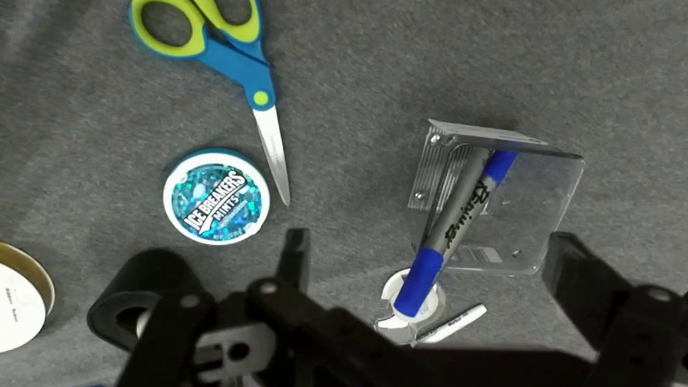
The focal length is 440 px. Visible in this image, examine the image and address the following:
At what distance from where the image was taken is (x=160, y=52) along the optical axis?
0.291 meters

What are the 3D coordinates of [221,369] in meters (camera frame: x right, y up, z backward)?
(-0.031, -0.045, -0.112)

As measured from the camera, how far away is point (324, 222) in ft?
1.236

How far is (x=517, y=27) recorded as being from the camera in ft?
1.079

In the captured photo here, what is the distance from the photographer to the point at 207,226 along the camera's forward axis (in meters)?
0.342

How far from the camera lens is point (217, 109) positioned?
32.0 cm

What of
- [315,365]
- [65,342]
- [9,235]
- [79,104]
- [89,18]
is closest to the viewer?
[315,365]

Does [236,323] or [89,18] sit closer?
[236,323]

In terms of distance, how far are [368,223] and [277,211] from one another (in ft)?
0.258

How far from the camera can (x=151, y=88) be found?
1.006 ft

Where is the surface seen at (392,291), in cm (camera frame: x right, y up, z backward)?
(4.7, -9.3, -42.0)

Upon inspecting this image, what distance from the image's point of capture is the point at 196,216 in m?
0.337

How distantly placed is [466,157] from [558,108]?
0.087 m

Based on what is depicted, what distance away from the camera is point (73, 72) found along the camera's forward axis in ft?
0.968

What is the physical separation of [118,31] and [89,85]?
4.2 centimetres

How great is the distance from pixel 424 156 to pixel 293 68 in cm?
12.6

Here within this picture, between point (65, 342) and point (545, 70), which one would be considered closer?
point (545, 70)

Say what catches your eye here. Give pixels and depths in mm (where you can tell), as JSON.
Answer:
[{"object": "marker", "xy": [455, 225], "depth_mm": 304}, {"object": "clear tray", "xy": [522, 215]}]
